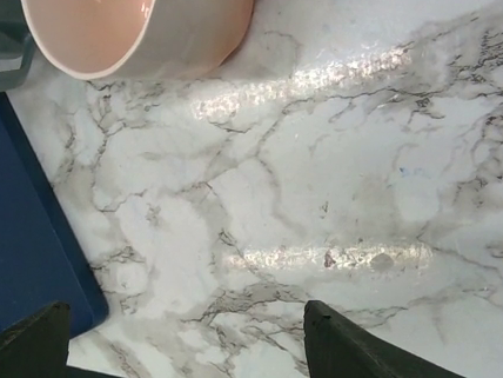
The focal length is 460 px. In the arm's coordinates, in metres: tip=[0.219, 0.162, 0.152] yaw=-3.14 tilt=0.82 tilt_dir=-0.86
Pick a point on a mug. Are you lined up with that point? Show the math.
Mug: at (102, 21)
Where the gripper would land if it went straight down: (334, 227)
Gap right in the image ≈ -0.117 m
Gap up in the image ≈ 0.110 m
Image right, in the arm's axes = (cos(yaw), sin(yaw)) = (cos(-3.14), sin(-3.14)) = (-1.000, -0.002)
Image up, in the arm's axes = (-sin(yaw), cos(yaw)) = (0.002, -1.000)
Move = gap right * image right + gap up * image up = -0.117 * (-1.000, -0.002) + 0.110 * (0.002, -1.000) = (0.117, -0.110) m
Goal = tip + move = (0.219, 0.162) + (0.117, -0.110) = (0.336, 0.052) m
Distance to move = sqrt(0.117^2 + (-0.110)^2) = 0.161 m
Lined up (within 0.02 m)? 0.161 >= 0.02, so no
